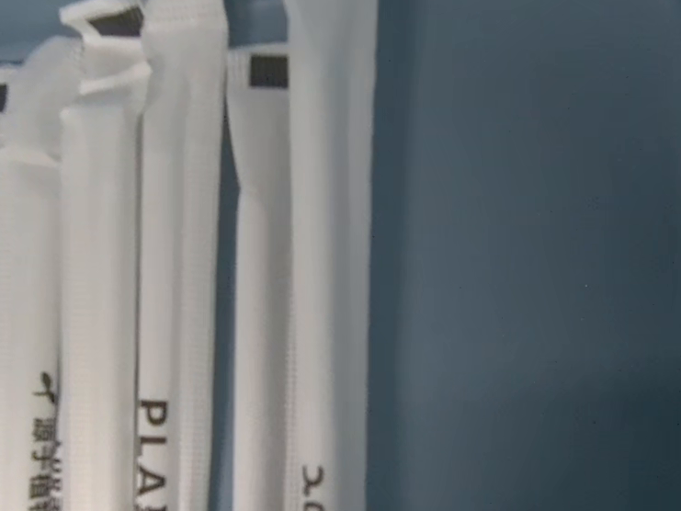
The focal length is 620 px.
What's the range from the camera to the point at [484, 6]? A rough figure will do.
Roughly 11cm.
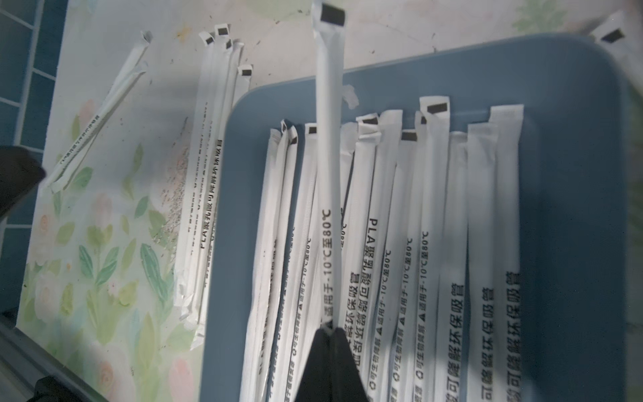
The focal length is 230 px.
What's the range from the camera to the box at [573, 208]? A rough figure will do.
Roughly 11cm.
